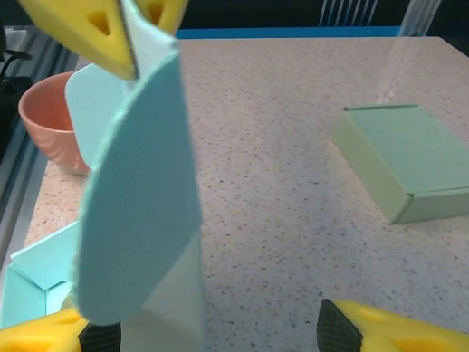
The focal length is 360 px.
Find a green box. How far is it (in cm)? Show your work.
Location: (416, 169)
Edge pixels: (348, 108), (459, 216)
Apparent size = √((459 - 348)² + (216 - 108)²) = 155 px
Actual size ≈ 16.8 cm
Depth = focal length · actual size / apparent size = 360 · 16.8 / 155 = 39.0 cm
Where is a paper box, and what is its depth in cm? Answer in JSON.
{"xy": [37, 277], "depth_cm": 27.6}
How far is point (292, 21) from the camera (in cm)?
73.5
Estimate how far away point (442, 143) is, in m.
0.387
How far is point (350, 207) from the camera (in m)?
0.369
